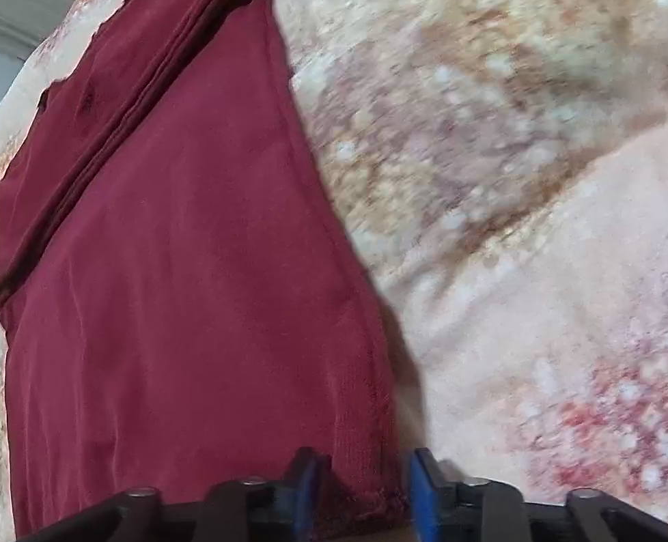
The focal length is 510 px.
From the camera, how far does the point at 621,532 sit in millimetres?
71

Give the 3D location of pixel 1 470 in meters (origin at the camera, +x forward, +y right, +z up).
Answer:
(0.388, -0.325, -0.178)

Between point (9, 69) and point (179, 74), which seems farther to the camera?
point (9, 69)

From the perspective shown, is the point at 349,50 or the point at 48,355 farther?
the point at 48,355

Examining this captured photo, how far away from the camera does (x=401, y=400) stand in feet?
0.591

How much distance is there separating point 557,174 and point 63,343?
0.332 m

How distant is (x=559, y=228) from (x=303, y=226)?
0.332 ft

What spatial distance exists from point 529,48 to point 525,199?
6.1cm

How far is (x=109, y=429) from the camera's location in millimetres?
271

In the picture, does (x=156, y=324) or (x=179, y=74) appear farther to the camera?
(x=179, y=74)

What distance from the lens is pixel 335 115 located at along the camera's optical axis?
217mm

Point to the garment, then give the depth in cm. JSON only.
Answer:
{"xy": [179, 292], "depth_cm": 25.4}

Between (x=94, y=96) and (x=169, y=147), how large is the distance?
15.8 centimetres

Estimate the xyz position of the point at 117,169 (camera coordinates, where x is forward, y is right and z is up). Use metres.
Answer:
(0.349, -0.158, 0.078)

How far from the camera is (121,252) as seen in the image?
0.302 m

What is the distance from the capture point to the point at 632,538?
0.068 meters

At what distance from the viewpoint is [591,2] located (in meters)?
0.163

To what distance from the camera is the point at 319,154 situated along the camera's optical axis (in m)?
0.218
